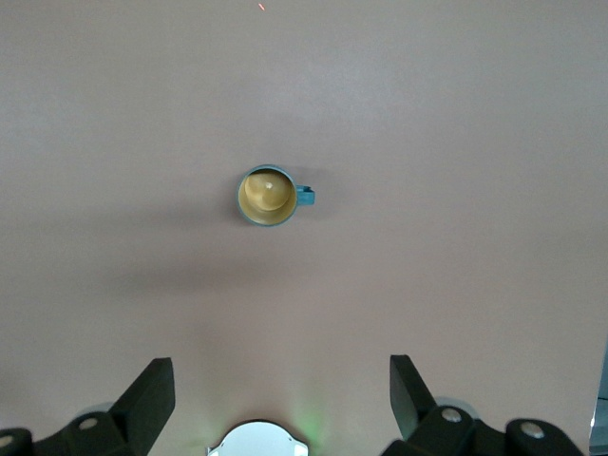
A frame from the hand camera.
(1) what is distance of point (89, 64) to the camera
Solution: Approximately 51.8 centimeters
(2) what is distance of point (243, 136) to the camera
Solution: Approximately 55.7 centimeters
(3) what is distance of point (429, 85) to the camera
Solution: Approximately 55.7 centimeters
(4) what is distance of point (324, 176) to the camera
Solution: Approximately 58.0 centimeters
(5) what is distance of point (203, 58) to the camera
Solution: Approximately 52.6 centimeters
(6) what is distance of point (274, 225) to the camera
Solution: Approximately 53.6 centimeters
